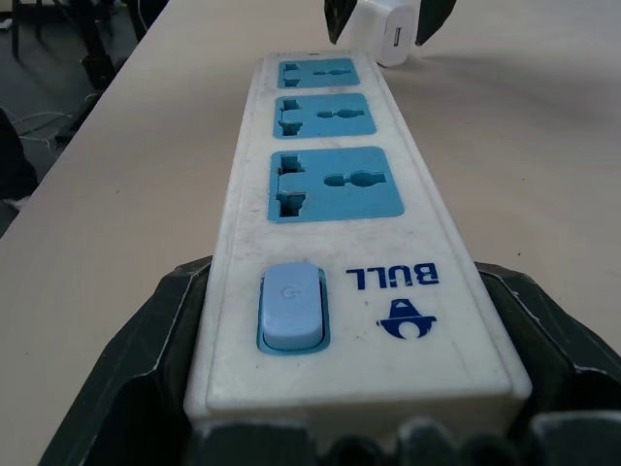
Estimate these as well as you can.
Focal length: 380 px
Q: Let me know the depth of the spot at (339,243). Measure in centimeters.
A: 7.8 cm
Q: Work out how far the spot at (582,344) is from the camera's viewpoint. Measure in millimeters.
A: 60 mm
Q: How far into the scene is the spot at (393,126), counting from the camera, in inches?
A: 4.6 in
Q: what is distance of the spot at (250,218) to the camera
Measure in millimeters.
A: 86 mm
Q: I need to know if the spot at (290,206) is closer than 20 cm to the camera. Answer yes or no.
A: yes
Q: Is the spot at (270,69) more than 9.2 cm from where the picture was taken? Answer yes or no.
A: yes
